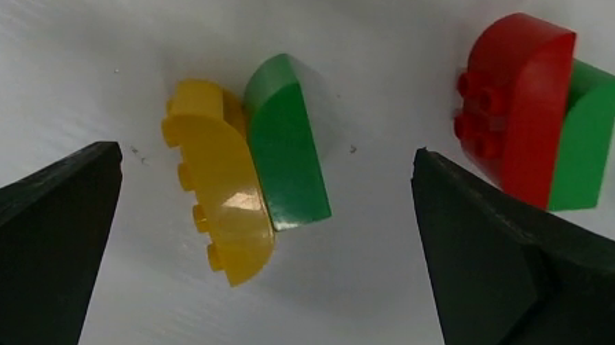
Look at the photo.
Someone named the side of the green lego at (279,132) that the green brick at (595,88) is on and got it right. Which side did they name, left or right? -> Right
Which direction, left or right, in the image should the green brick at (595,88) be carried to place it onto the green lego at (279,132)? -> Left
